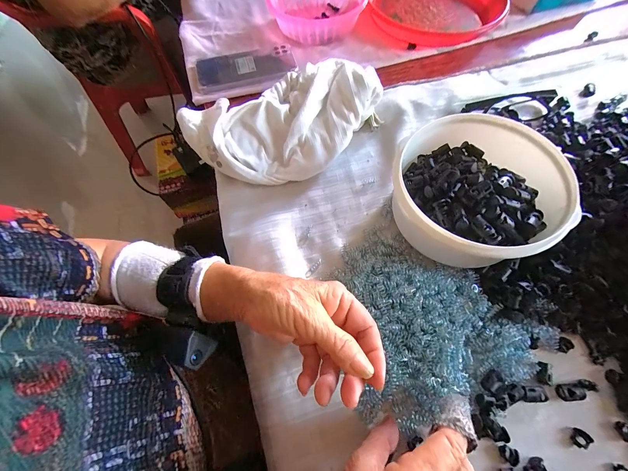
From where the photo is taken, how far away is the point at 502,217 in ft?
0.779

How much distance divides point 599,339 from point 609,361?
0.79 inches

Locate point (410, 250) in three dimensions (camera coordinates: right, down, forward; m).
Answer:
(0.112, 0.018, 0.314)

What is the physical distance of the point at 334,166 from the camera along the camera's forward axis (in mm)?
375

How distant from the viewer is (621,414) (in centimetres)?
24.7

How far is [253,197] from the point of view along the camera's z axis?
0.360 m

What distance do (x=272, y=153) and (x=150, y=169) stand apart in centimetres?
85.3

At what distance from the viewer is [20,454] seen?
6.00 inches

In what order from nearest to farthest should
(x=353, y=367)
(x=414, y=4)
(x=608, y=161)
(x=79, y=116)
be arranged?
(x=353, y=367)
(x=608, y=161)
(x=414, y=4)
(x=79, y=116)

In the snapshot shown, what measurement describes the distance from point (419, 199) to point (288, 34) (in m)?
0.470

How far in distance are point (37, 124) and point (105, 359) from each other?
152.4 centimetres

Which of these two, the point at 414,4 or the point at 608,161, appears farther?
the point at 414,4

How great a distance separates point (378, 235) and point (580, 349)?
22.5 cm

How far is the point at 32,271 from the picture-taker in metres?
0.206

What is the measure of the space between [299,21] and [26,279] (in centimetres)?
52.5

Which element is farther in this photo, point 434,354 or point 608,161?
point 608,161

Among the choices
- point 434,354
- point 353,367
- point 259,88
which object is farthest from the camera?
point 259,88

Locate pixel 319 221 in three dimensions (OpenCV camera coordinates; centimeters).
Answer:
(0.7, -1.7, 33.8)

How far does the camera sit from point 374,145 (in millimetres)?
386

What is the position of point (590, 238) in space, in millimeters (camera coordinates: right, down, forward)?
(281, 3, 274)

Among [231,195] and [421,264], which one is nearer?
[421,264]

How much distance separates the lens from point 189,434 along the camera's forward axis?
259 mm

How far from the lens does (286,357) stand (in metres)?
0.266
